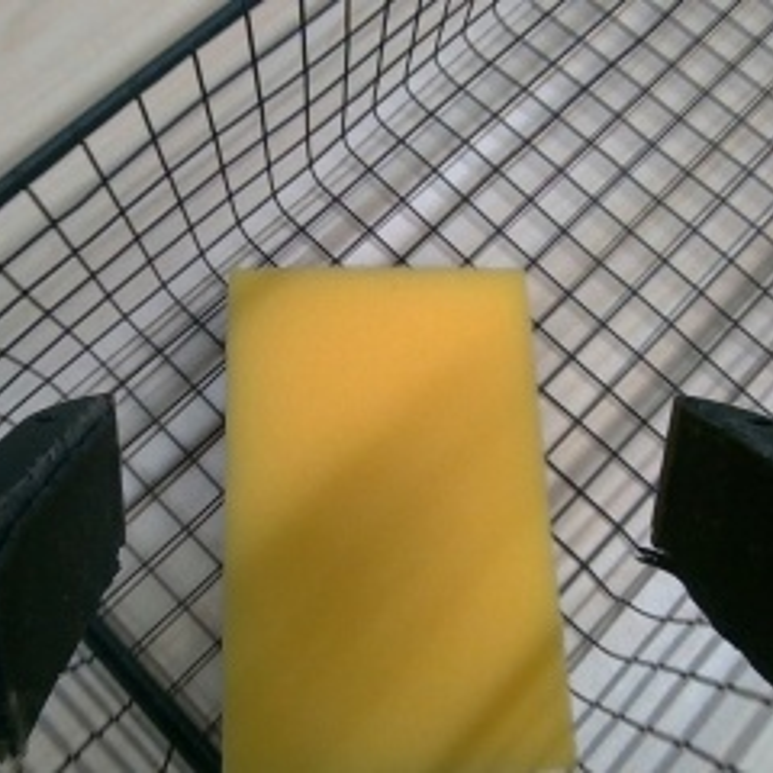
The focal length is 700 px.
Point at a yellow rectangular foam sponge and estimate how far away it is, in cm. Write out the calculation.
Pixel: (397, 671)
Opposite edges: (227, 521), (545, 521)
Size in pixels = 545 - 227 = 318 px
Real size ≈ 6.6 cm
Distance = focal length * real size / size in pixels = 700 * 6.6 / 318 = 14.5 cm
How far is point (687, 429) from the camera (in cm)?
9.1
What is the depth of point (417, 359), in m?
0.153
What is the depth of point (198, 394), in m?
0.183
